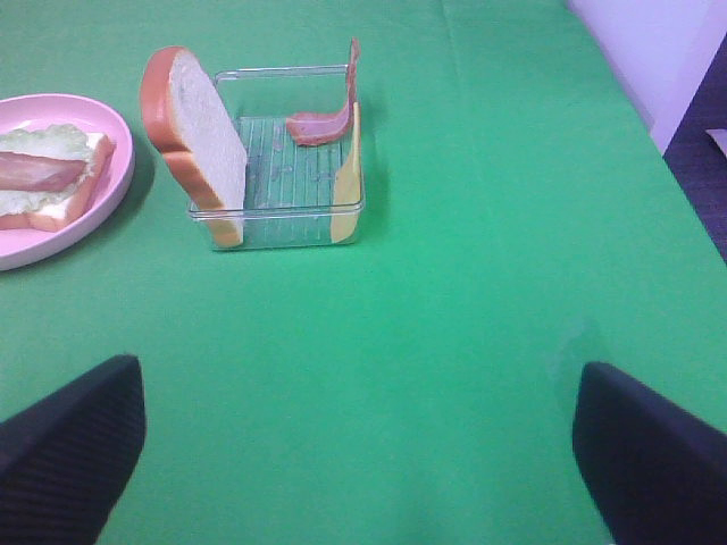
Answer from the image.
**Question:** In this image, how far are the gripper's fingertips from the bread slice at (x=185, y=118)?
A: 7.3 centimeters B: 15.3 centimeters C: 66.9 centimeters D: 32.0 centimeters
**Answer:** D

